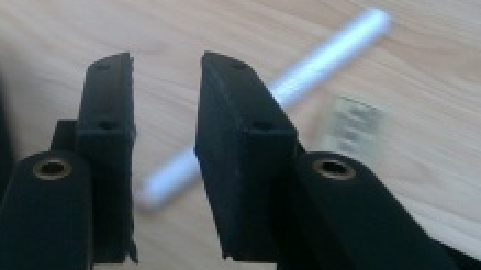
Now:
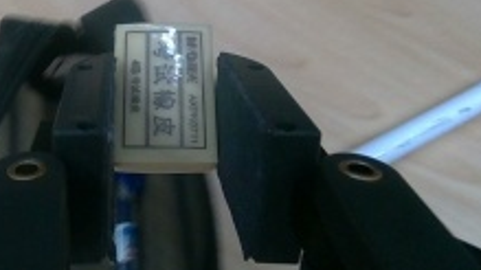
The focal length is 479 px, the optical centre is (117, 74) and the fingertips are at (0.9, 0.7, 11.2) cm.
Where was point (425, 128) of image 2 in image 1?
[284, 92]
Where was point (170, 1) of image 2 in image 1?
[28, 7]
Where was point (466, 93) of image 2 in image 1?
[319, 51]
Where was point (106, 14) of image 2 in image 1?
out of view
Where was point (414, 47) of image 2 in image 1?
[269, 13]
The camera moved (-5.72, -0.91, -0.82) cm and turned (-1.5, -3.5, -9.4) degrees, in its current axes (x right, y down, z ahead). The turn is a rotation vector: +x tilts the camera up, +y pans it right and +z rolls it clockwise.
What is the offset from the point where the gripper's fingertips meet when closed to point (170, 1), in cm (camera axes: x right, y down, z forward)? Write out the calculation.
Match in image 1: (28, 7)
Lens distortion: small
Without the rotation = (28, 7) rotated by (1.5, 3.5, 9.4) degrees = (71, -16)
Parallax in x = 71 - 170 = -99 px
Pixels from centre = 71 - 117 = -46 px
Depth = (focal length * move right - pixels from centre * move ahead) / parallax = (479 * (-5.72) - (-46) * (-0.82)) / (-99) = (-2739.88 - 37.72) / (-99) = -2777.6 / (-99) = 28.1 cm
Right of the camera = (x - centre x) * depth / focal length = (170 - 117) * 28.1 / 479 = 3.1 cm
Down from the camera = (y - centre y) * depth / focal length = (1 - 74) * 28.1 / 479 = -4.3 cm
From the fingertips = (right, down, depth) - fingertips = (3.1, -4.3, 28.1) - (0.9, 0.7, 11.2) = (2.2, -5.0, 16.9) cm
Between the fingers? no
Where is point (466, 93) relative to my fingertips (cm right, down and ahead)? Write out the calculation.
Match in image 1: (319, 51)
Lens distortion: small
Without the rotation = (319, 51) rotated by (1.5, 3.5, 9.4) degrees = (357, 74)
Parallax in x = 357 - 466 = -109 px
Pixels from centre = 357 - 117 = 240 px
Depth = (focal length * move right - pixels from centre * move ahead) / parallax = (479 * (-5.72) - 240 * (-0.82)) / (-109) = (-2739.88 - (-196.8)) / (-109) = -2543.08 / (-109) = 23.3 cm
Right of the camera: about 17.2 cm
Down from the camera: about 0.9 cm
From the fingertips = (right, down, depth) - fingertips = (17.2, 0.9, 23.3) - (0.9, 0.7, 11.2) = (16.3, 0.2, 12.1) cm
Between the fingers? no
